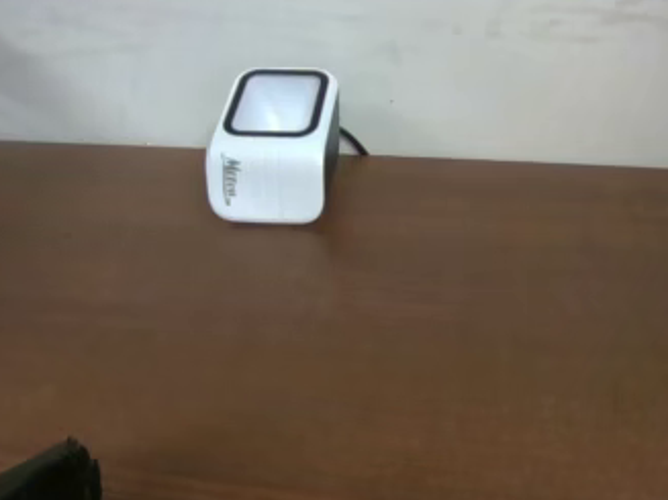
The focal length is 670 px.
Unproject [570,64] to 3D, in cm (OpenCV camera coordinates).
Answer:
(20.7, -16.3, 55.7)

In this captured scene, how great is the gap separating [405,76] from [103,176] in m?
0.286

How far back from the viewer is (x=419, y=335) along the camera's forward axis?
392 mm

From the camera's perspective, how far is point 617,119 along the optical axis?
0.571 m

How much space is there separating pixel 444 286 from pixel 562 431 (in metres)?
0.140

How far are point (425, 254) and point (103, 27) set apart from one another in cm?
38.7

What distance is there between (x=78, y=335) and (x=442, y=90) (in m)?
0.365

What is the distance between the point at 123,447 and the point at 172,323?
99mm

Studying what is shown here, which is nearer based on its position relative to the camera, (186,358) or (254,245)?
(186,358)

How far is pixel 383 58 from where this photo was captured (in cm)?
59.3

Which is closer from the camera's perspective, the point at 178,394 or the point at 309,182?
the point at 178,394

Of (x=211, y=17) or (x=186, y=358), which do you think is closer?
(x=186, y=358)

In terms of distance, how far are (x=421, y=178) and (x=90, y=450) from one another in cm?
35.2

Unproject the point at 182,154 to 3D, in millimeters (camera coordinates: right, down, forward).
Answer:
(-142, -92, 654)

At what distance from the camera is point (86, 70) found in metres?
0.663

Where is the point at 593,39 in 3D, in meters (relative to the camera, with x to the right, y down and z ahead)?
(0.222, -0.180, 0.541)

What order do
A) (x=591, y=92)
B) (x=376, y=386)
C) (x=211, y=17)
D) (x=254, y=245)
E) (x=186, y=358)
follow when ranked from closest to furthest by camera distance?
(x=376, y=386) → (x=186, y=358) → (x=254, y=245) → (x=591, y=92) → (x=211, y=17)

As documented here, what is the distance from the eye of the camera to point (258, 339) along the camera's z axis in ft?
1.311

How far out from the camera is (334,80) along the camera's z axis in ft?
1.823

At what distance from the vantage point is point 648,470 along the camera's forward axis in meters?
0.294

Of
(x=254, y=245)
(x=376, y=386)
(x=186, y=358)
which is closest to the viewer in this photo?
(x=376, y=386)

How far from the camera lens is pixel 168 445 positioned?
334 millimetres

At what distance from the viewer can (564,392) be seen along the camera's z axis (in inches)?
13.44
